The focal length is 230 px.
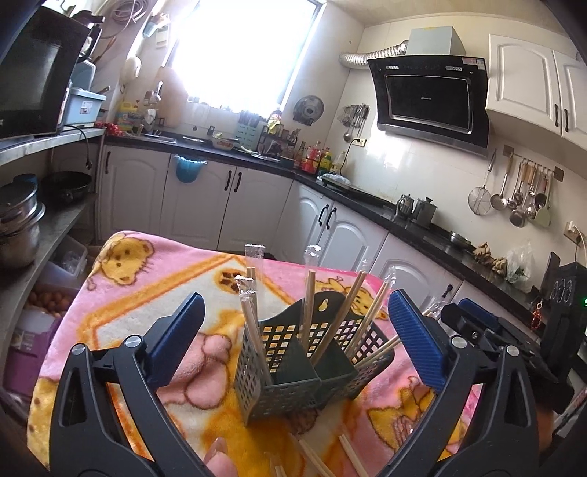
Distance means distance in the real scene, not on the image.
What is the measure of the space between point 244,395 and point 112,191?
4.266ft

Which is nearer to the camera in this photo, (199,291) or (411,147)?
(199,291)

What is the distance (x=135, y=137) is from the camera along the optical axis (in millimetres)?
939

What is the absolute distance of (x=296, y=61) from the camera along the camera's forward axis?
1.691 meters

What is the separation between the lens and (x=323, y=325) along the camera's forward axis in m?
0.264

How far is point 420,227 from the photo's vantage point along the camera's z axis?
1083 mm

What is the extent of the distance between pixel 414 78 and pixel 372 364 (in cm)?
153.9

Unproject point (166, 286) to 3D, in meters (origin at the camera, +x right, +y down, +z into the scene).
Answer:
(-0.240, 0.099, 0.372)

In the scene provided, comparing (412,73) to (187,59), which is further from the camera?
(187,59)

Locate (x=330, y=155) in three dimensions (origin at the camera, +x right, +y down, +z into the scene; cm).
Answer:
(32.6, -69.3, 188.6)

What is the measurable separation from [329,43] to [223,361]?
2.534 m

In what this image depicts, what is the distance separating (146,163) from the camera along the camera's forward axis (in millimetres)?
1011

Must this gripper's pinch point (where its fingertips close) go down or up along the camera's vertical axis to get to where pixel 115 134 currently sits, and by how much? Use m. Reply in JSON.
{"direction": "up", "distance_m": 0.562}

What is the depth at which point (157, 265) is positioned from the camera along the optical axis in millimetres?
416

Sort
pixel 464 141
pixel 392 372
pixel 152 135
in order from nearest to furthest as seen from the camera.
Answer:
pixel 392 372, pixel 464 141, pixel 152 135

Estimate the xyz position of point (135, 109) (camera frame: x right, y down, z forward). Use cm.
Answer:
(-113.1, -88.9, 114.1)

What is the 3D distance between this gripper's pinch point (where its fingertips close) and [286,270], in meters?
0.462

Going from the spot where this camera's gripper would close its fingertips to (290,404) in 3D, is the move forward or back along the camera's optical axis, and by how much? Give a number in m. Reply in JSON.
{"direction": "forward", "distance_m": 0.072}

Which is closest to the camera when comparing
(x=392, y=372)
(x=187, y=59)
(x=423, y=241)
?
(x=392, y=372)

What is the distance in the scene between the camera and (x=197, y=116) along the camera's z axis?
149.6cm

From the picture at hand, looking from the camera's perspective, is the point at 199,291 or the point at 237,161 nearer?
the point at 199,291

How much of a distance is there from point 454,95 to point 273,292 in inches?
54.53

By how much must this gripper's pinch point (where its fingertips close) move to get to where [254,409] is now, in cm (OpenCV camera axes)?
(-4.0, 14.8, 5.1)

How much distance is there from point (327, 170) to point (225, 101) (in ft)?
3.454

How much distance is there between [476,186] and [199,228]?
1.717 metres

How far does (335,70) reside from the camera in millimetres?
1807

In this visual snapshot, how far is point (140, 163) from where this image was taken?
993mm
